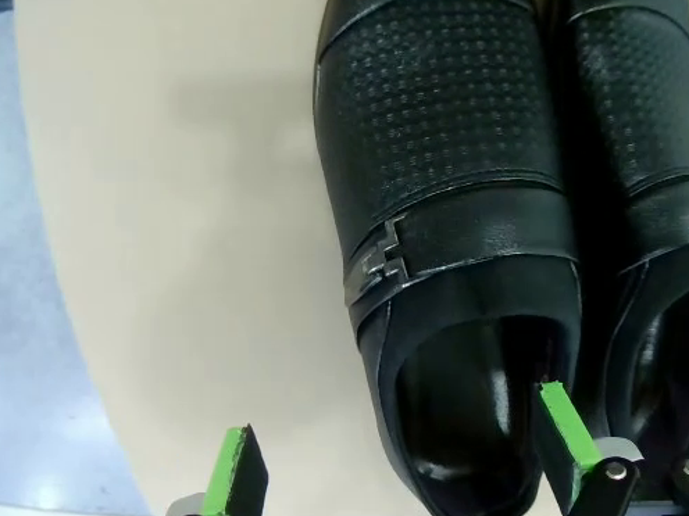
**I need to know: is point (520, 79) nearer the camera than point (195, 189) is?
(A) No
(B) Yes**
B

**distance from camera to point (289, 487)?
(A) 0.28 metres
(B) 0.56 metres**
A

**In this photo, does point (111, 450) lie less than 0.6 metres from the point the shot was taken from?
(A) No
(B) Yes**
A

**I need to know which is nearer the camera, point (135, 513) or point (653, 171).
(A) point (653, 171)
(B) point (135, 513)**
A

**need distance point (135, 513) to point (289, 487)
(A) 0.66 metres
(B) 1.42 metres**
B

**Is the gap between the camera and point (42, 323) smaller than 3 metres?
(A) Yes
(B) No**
A

**Find the real distance, not the image one, between point (111, 450) and point (520, 79).
(A) 1.46 metres
(B) 0.68 metres
(C) 3.15 metres**
A

**Could you tell me how far apart point (653, 171) and point (42, 323) really are?
(A) 2.66 metres
(B) 5.23 metres
(C) 1.36 metres
(D) 10.28 metres**
C

